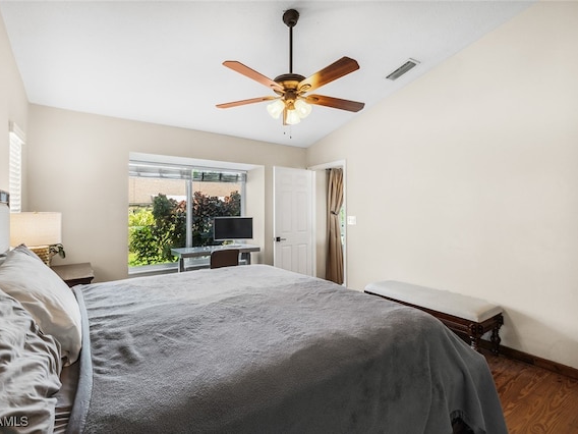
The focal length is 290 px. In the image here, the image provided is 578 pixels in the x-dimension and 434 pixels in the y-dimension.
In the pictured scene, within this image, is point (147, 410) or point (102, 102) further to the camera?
point (102, 102)

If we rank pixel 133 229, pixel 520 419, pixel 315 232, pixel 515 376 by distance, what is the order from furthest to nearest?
pixel 315 232
pixel 133 229
pixel 515 376
pixel 520 419

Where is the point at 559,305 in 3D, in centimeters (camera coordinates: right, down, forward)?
(233, 76, 258)

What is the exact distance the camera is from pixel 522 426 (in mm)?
1898

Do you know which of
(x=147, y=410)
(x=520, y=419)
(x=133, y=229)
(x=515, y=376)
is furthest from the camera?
(x=133, y=229)

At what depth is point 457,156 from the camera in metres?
3.26

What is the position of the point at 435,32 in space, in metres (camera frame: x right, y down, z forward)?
(1.40, -1.78, 2.85)

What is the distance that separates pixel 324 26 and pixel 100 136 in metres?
2.79

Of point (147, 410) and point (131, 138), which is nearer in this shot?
point (147, 410)

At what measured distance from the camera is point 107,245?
3490 mm

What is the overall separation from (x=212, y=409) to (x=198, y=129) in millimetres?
3899

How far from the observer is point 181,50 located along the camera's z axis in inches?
103

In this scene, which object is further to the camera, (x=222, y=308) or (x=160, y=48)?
(x=160, y=48)

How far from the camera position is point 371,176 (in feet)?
13.7

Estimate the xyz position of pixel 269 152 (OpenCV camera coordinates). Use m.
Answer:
(-0.34, -1.08, 4.88)

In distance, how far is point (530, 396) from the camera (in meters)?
2.23

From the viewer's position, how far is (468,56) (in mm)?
3157

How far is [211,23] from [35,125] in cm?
229

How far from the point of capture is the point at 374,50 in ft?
9.80

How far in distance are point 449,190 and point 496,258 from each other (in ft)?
2.77

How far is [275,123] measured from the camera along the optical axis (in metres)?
4.24

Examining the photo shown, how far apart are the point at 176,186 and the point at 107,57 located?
2.27m

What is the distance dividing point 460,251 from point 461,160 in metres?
0.99
